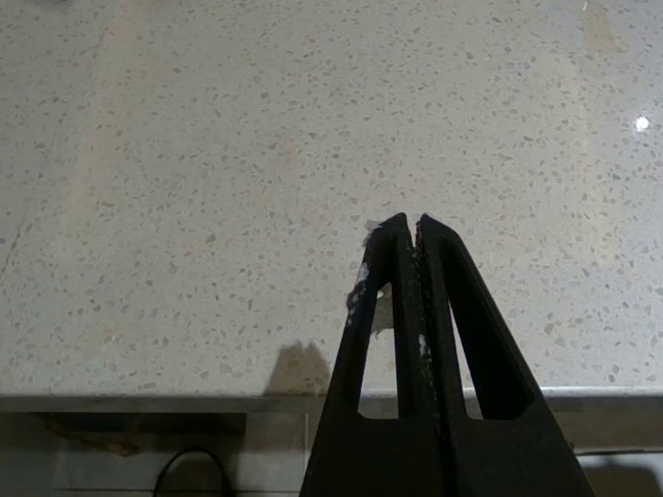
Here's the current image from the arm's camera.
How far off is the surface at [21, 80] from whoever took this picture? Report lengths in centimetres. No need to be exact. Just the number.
35
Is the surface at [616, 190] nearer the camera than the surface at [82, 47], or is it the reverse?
surface at [616, 190]
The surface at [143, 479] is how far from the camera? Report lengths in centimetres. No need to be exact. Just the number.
110
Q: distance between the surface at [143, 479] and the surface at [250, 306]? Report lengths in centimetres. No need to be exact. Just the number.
96
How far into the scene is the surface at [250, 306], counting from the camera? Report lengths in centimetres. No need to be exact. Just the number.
28
